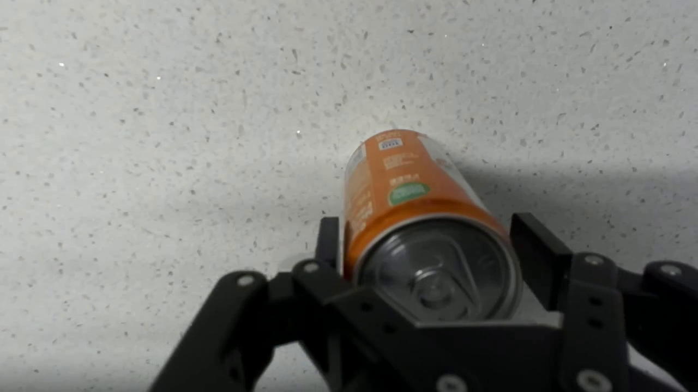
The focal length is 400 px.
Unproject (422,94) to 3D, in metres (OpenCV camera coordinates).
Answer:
(0.036, -0.050, 0.203)

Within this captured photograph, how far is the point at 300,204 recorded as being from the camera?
0.737 feet

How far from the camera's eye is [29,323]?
251 millimetres

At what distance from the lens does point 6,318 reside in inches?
9.84

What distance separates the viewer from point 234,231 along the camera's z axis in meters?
0.230

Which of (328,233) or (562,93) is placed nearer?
(328,233)

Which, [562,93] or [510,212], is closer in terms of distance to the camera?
[562,93]

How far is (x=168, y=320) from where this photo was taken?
9.97 inches

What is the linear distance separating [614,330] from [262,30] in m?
0.180

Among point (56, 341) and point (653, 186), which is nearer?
point (653, 186)

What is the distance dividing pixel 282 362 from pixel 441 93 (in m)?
0.201

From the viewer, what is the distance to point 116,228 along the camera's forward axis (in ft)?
0.748

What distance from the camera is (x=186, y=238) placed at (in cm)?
23.1

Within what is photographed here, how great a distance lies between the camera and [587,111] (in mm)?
208

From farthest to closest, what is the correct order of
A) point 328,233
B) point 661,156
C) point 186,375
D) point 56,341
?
point 56,341, point 661,156, point 328,233, point 186,375

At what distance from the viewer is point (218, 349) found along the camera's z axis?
8.6 centimetres

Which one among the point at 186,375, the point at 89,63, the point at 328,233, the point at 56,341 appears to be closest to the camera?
the point at 186,375

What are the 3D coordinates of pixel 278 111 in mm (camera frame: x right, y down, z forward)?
(-38, -41, 205)

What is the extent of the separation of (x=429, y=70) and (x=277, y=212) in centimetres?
11.2

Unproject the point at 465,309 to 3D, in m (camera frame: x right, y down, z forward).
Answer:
(0.037, 0.039, 0.131)

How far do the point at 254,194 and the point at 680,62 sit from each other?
9.03 inches

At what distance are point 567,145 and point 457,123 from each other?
0.062 metres

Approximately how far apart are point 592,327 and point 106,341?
282 mm
